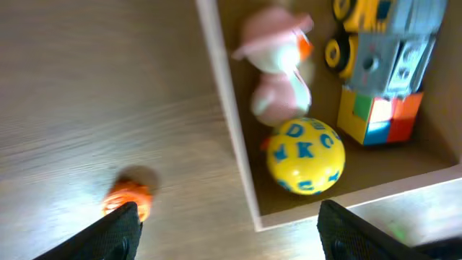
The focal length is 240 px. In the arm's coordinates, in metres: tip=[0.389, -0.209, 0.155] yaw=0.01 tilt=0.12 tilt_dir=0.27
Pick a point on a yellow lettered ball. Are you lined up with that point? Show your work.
Yellow lettered ball: pixel (305, 147)
Where the gripper would land: (212, 97)
Error right in the picture ~ 0.068 m
Error up in the picture ~ -0.016 m
Picture right, in the arm's axes = (cos(yaw), sin(yaw)) = (cos(0.01), sin(0.01)) = (1.000, 0.010)
Picture up, in the arm's axes = (-sin(yaw), cos(yaw)) = (-0.010, 1.000)
Move = error right * picture right + error up * picture up = 0.068 * (1.000, 0.010) + (-0.016) * (-0.010, 1.000) = (0.068, -0.015) m
Goal = tip + move = (0.389, -0.209) + (0.068, -0.015) = (0.457, -0.224) m
Distance to move = sqrt(0.068**2 + (-0.015)**2) = 0.070 m
Lined up (within 0.02 m)? 0.070 >= 0.02, so no
